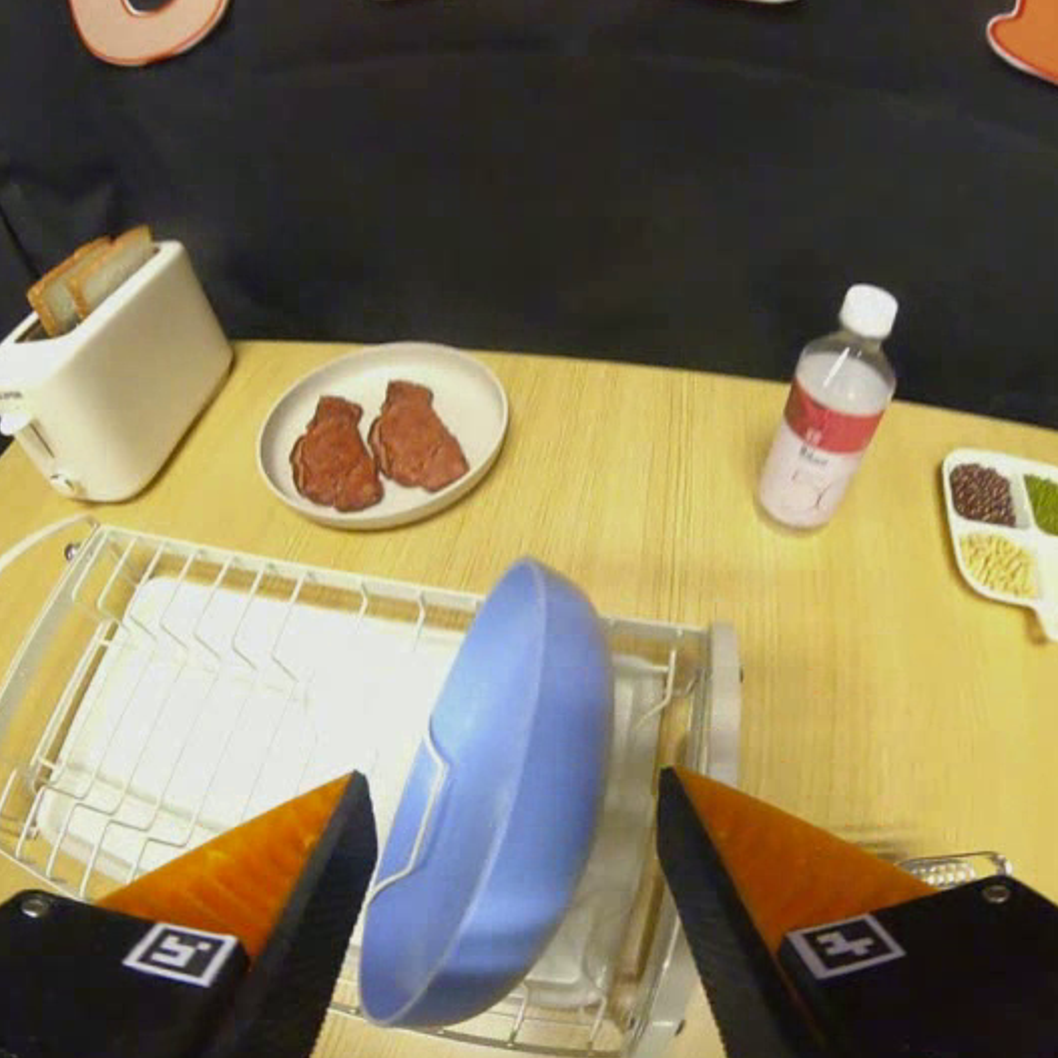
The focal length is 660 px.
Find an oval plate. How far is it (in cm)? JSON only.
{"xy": [468, 396], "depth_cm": 50.4}
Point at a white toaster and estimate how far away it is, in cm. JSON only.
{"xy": [95, 392], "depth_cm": 39.1}
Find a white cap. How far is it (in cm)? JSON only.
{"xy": [870, 306], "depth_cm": 28.6}
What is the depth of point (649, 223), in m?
0.480
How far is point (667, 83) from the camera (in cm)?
37.1
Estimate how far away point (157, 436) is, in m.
0.468
